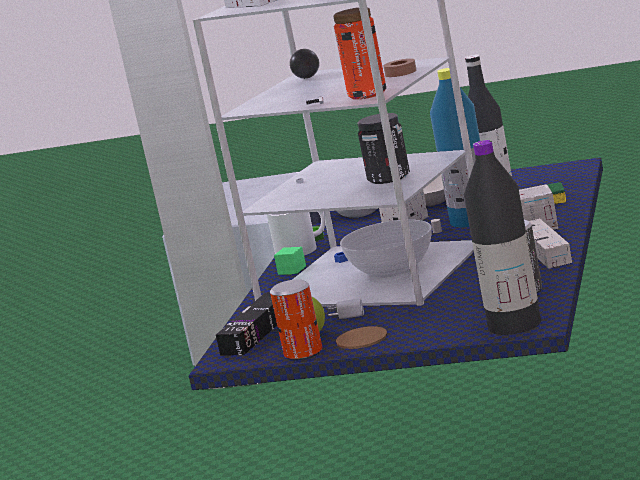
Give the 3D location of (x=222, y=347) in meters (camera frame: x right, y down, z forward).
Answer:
(-0.167, 0.185, 2.819)

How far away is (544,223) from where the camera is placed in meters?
3.051

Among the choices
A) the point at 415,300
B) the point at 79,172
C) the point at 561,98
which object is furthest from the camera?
the point at 79,172

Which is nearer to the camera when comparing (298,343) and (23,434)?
(298,343)

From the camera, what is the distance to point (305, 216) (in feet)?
10.775

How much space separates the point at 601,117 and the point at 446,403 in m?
2.674

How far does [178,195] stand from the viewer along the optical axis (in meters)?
4.284

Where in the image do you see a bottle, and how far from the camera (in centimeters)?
(500, 245), 260.4 centimeters

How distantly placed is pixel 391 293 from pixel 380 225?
0.739ft

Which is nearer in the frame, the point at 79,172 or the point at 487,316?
the point at 487,316

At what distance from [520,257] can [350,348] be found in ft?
1.082

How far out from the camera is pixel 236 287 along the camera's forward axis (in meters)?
4.333

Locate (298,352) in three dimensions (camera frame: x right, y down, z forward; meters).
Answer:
(-0.036, 0.186, 2.721)

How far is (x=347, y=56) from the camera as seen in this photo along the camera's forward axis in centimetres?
281.2

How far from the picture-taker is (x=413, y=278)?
2.856 metres

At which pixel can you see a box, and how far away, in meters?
[550, 245], 2.921 meters

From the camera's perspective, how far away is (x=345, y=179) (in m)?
3.058

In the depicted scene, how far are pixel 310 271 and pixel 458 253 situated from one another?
0.956ft

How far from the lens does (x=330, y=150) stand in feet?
22.348
